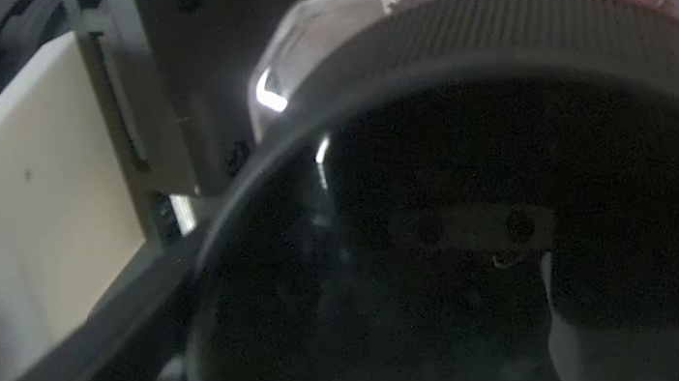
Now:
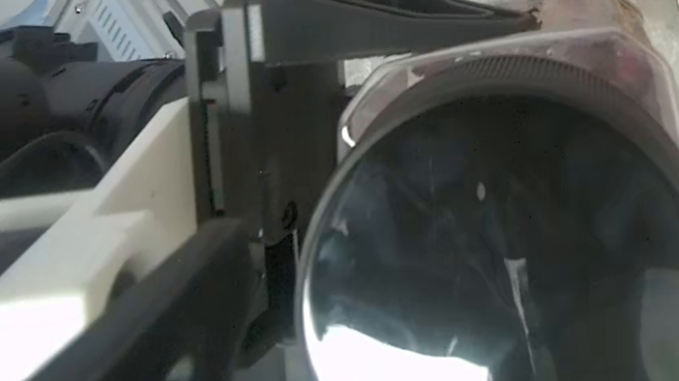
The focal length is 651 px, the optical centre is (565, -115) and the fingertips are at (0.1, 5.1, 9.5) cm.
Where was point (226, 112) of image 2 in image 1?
[120, 49]
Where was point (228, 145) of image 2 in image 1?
[133, 88]
